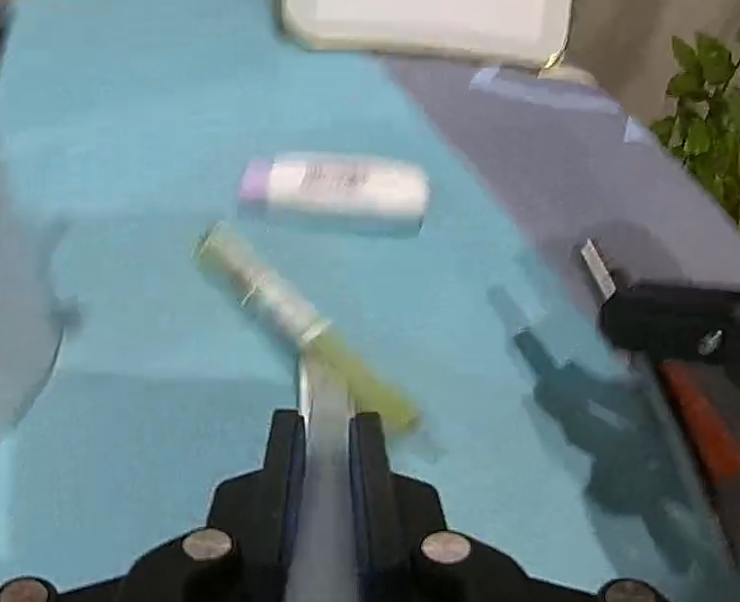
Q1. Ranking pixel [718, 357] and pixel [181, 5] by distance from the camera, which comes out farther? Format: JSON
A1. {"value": "pixel [181, 5]"}

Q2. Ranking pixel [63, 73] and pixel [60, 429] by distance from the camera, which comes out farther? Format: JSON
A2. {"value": "pixel [63, 73]"}

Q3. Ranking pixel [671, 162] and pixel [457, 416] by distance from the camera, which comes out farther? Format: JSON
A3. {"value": "pixel [671, 162]"}

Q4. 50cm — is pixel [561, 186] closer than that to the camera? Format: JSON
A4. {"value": true}

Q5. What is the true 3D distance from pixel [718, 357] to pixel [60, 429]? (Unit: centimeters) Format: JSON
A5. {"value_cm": 19.8}

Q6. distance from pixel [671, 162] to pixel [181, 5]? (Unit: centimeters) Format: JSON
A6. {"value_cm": 33.6}

